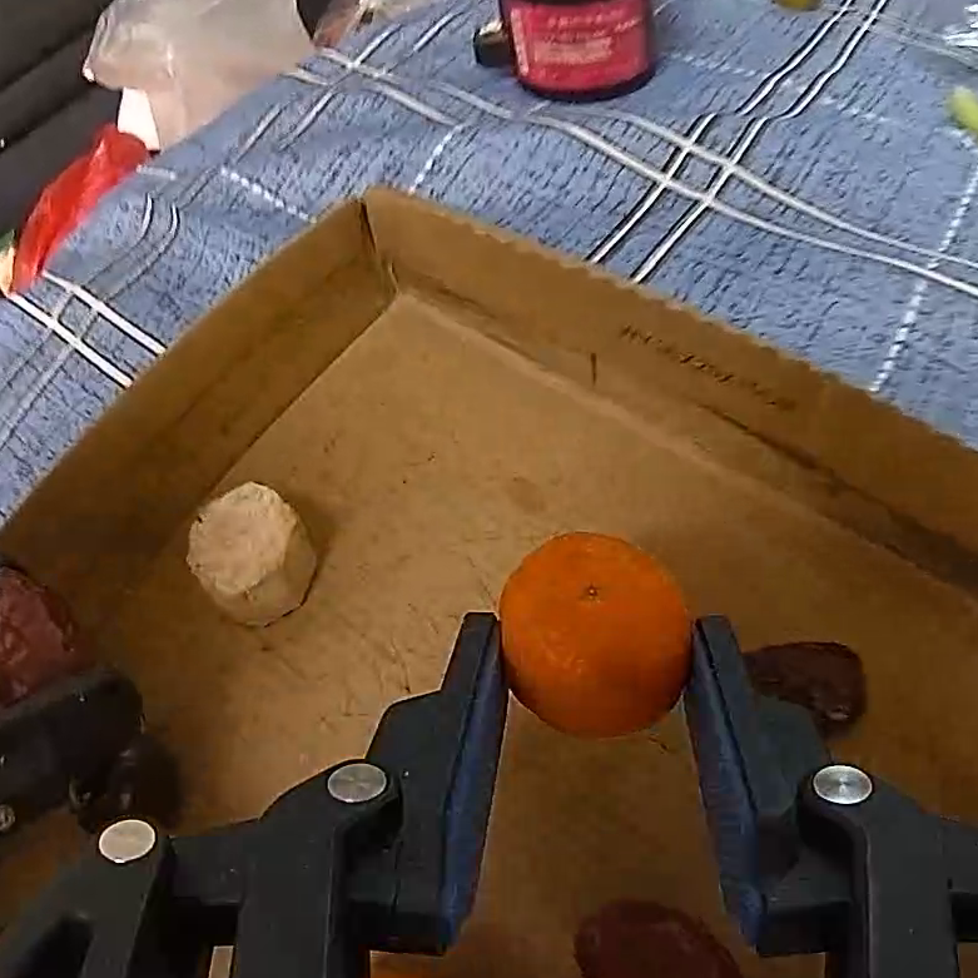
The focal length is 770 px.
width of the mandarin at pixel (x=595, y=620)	1.1 in.
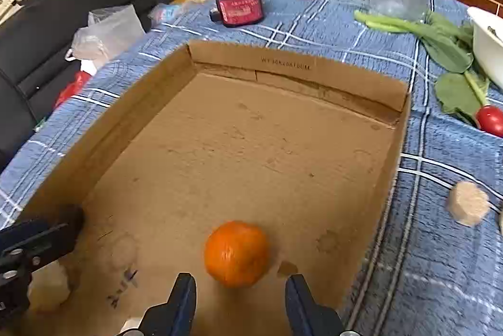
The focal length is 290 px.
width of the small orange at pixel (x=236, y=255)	1.3 in.
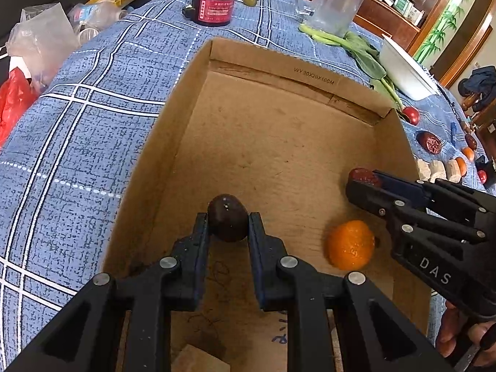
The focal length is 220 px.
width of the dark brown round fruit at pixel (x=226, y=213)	0.8 in.
